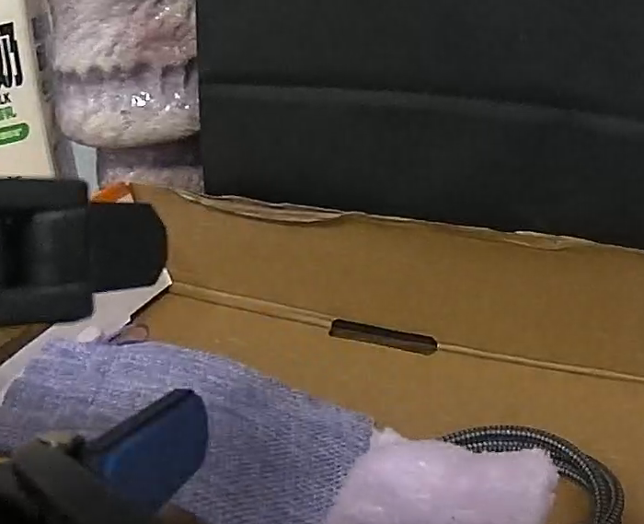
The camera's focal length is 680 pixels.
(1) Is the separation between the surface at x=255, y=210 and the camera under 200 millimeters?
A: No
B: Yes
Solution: A
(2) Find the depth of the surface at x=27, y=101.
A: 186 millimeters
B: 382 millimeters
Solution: B
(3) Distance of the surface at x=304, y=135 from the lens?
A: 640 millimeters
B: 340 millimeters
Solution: B
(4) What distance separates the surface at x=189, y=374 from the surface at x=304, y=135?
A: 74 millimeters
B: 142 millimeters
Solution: B
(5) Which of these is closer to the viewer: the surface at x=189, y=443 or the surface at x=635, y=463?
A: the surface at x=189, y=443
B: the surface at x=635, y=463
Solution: A
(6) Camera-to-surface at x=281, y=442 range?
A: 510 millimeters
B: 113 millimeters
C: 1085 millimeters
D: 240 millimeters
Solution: D
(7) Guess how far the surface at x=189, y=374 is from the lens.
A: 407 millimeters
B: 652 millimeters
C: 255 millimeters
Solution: C
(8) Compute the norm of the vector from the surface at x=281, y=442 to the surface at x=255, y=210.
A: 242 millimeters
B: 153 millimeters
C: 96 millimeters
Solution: B
